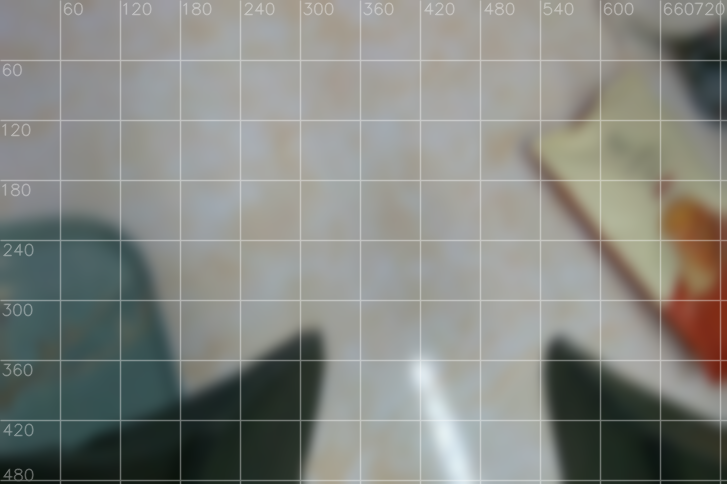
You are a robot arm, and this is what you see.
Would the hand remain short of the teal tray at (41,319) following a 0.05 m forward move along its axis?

yes

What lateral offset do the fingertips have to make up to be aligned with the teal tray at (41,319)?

left by 0.230 m

